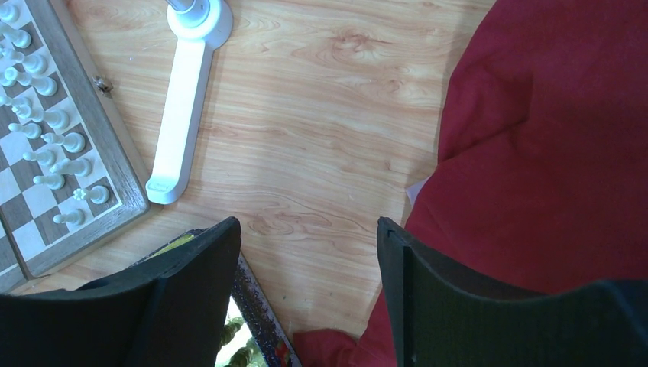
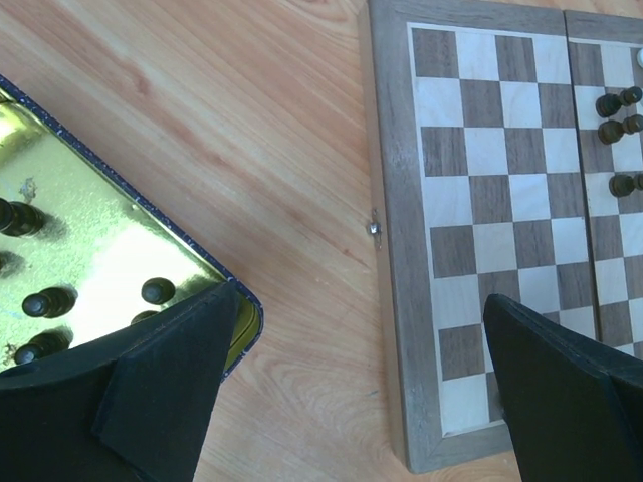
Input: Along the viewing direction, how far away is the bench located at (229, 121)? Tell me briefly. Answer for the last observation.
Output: 25.8 cm from the camera.
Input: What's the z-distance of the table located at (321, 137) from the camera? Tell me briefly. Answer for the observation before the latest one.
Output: Somewhere near 32.0 cm.
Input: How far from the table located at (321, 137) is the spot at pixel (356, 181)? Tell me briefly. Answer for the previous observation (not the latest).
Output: About 5.4 cm, straight-line.
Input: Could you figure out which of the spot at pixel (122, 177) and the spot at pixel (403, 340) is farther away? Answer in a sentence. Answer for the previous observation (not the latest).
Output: The spot at pixel (122, 177) is further away.
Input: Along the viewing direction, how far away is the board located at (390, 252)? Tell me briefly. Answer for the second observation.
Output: About 25.2 cm.
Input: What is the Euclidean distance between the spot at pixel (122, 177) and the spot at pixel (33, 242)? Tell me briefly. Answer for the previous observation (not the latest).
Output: Roughly 11.6 cm.
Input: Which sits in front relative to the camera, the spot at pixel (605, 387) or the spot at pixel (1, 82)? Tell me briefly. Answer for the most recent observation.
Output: The spot at pixel (605, 387), by the look of it.
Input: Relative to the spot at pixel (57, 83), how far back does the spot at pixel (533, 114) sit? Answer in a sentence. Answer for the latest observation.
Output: My estimate is 3.7 cm.
